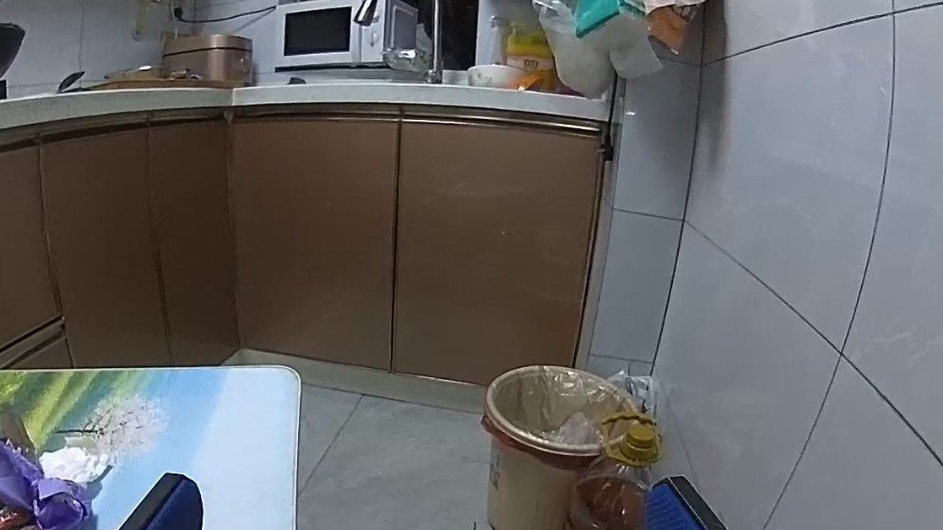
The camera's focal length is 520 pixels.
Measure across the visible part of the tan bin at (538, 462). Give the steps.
Actual size ≈ 33.5 cm
Edges: (489, 521), (579, 370)
Size in pixels = √((579 - 489)² + (521 - 370)²) = 176 px
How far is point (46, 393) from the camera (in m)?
0.477
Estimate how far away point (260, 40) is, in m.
1.588
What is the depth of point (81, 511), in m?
0.303
